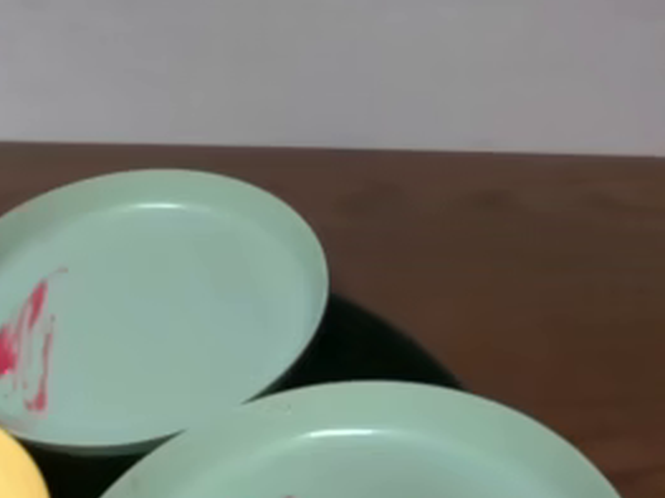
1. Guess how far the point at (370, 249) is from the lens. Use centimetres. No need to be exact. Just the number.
49
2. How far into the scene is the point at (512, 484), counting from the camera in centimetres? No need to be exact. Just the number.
30
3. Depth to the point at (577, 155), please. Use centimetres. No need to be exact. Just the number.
61
